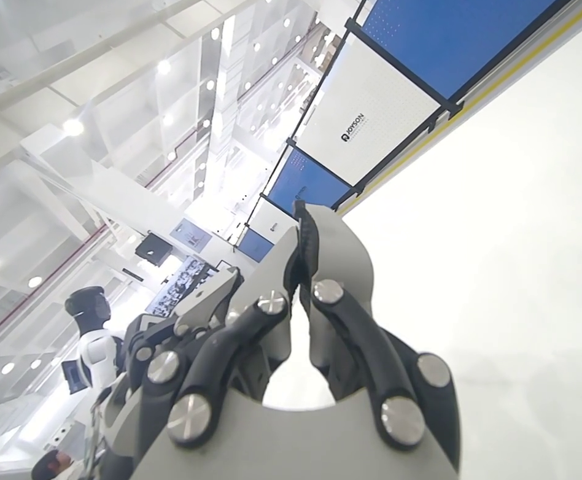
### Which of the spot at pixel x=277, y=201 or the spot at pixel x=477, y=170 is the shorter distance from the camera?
That would be the spot at pixel x=477, y=170.

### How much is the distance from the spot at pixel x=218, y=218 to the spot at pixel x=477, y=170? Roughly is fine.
approx 8.0 m

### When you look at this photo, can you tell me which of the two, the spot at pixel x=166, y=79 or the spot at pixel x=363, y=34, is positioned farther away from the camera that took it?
My answer is the spot at pixel x=166, y=79.

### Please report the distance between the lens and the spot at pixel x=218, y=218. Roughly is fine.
Somewhere near 8.0 m.

